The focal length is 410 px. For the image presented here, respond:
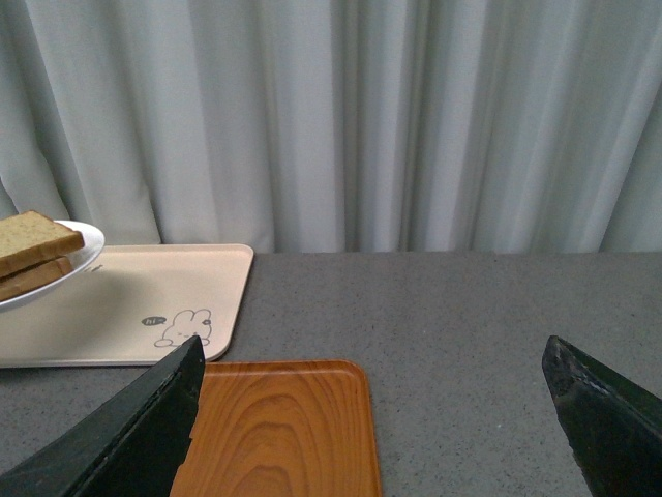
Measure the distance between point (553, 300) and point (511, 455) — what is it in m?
0.28

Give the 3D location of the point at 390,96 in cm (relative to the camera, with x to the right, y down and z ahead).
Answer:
(8.6, -22.7, 59.6)

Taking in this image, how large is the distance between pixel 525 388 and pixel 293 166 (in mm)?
441

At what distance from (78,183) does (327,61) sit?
0.43 metres

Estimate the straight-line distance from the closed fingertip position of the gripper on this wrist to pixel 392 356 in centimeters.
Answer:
40.9

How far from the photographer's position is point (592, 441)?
8.3cm

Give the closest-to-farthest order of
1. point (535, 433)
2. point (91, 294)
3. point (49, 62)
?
point (535, 433), point (49, 62), point (91, 294)

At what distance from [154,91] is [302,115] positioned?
0.686ft

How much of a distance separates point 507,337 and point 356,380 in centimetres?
20.9

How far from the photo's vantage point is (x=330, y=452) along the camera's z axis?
378 millimetres

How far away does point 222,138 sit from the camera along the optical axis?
60.4 cm

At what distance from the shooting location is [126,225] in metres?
0.67

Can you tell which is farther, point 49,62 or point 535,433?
point 49,62

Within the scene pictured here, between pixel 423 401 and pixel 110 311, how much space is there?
435 mm

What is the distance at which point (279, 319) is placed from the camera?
55.6 centimetres

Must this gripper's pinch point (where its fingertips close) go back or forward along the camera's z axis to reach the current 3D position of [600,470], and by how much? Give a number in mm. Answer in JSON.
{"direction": "back", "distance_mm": 19}

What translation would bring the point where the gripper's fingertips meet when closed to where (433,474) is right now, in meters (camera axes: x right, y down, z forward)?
(0.083, 0.174, 0.263)

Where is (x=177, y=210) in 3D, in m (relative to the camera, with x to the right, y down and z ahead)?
(-0.252, -0.070, 0.673)

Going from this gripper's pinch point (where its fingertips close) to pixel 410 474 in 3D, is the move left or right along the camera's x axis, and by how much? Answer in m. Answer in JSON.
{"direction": "right", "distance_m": 0.062}

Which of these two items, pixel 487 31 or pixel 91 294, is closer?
pixel 487 31

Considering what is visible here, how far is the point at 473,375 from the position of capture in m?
0.46

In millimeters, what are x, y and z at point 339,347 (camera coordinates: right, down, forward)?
(10, 116, 507)

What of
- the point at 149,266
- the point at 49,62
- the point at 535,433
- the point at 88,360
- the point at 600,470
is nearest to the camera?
the point at 600,470

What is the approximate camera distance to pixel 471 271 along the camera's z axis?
0.66 meters

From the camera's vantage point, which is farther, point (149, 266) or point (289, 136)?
point (149, 266)

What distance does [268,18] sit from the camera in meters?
0.54

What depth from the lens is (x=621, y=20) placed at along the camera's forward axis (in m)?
0.55
